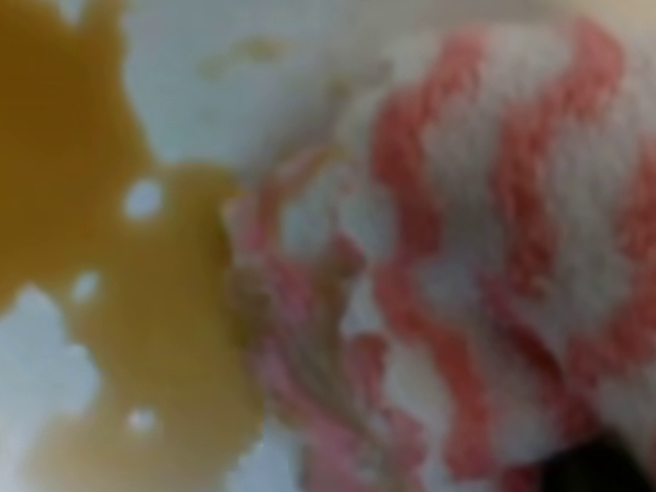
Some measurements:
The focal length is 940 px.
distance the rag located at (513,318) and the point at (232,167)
Approx. 50 millimeters
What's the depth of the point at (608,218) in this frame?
Approx. 109 millimeters
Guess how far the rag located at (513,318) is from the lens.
Approx. 117 millimeters
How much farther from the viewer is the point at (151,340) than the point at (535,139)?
Approx. 36 millimeters
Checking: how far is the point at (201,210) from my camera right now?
Approx. 143 millimeters
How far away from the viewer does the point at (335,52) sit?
Approx. 143 millimeters
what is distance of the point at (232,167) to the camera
Approx. 143 millimeters
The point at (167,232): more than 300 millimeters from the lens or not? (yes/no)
No
